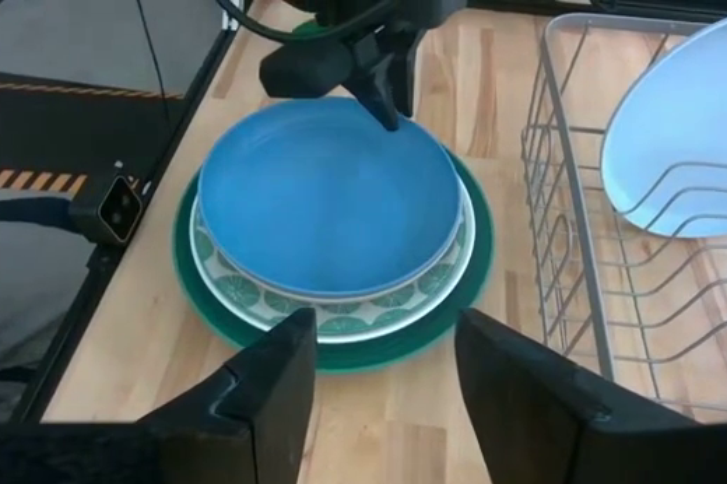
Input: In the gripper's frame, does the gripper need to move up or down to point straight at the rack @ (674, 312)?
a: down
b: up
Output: a
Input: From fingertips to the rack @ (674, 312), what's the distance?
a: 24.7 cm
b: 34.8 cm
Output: b
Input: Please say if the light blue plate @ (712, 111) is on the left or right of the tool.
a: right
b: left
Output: a
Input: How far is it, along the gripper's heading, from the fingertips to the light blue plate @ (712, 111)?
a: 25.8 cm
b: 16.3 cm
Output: a
